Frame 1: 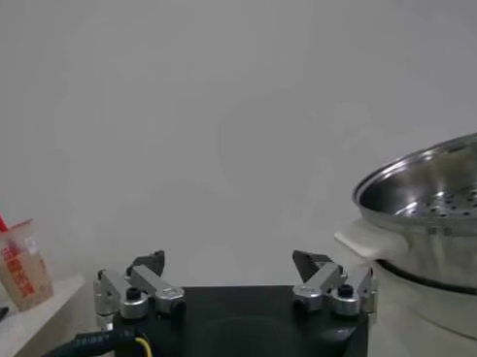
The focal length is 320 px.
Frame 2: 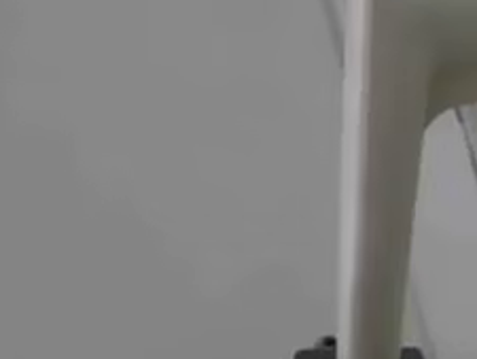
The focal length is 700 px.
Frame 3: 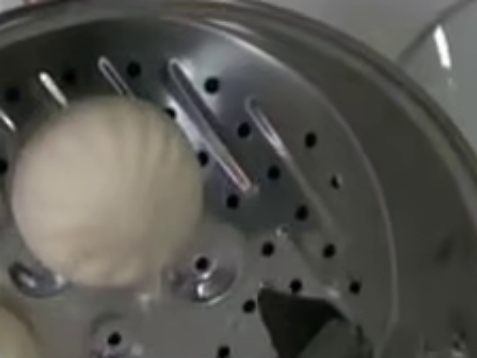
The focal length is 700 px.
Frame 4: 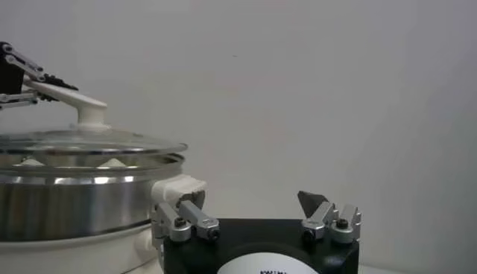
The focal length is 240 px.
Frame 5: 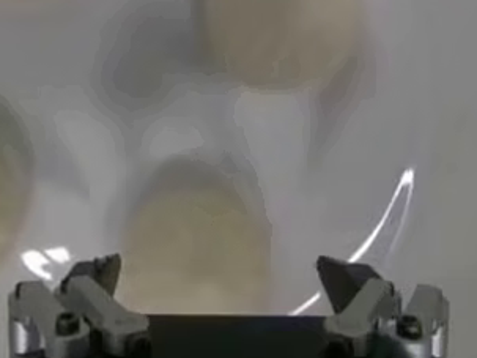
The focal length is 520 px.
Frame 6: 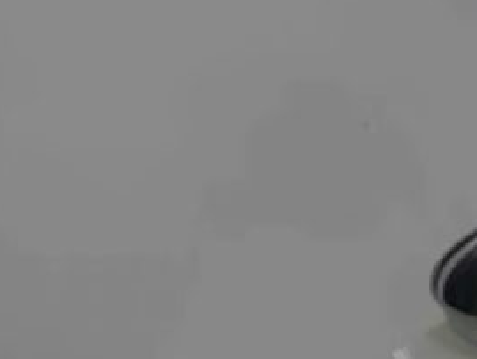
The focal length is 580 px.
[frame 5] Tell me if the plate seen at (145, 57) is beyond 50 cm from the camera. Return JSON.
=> {"result": false}
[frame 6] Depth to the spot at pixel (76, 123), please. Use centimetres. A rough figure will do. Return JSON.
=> {"result_cm": 61}
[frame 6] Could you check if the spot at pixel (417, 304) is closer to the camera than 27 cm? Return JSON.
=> {"result": false}
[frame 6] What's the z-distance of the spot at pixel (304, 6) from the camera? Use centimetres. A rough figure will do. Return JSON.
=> {"result_cm": 61}
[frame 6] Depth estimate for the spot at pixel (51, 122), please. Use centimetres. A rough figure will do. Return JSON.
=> {"result_cm": 61}
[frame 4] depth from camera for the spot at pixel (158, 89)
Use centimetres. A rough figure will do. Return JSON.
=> {"result_cm": 66}
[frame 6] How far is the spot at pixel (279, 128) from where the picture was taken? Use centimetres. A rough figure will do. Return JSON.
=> {"result_cm": 62}
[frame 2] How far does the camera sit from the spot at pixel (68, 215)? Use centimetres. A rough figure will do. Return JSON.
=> {"result_cm": 53}
